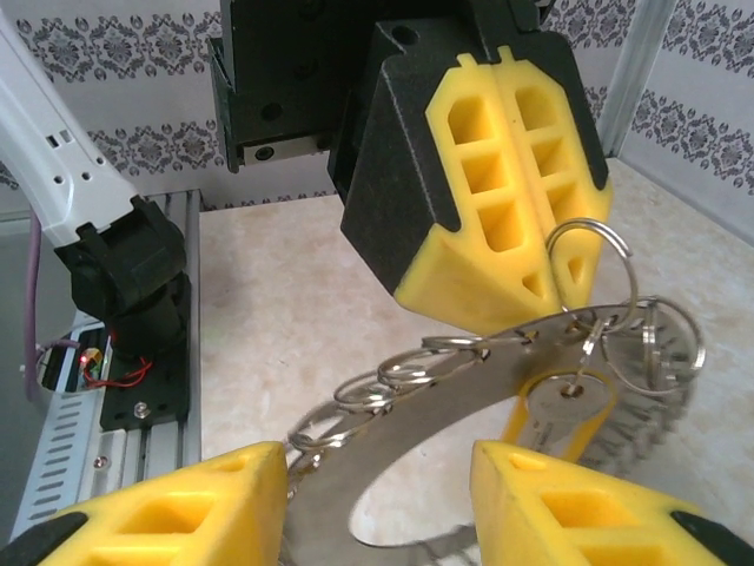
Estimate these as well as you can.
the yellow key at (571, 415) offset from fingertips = 1.7 inches to the right, 0.1 inches up, 0.5 inches forward
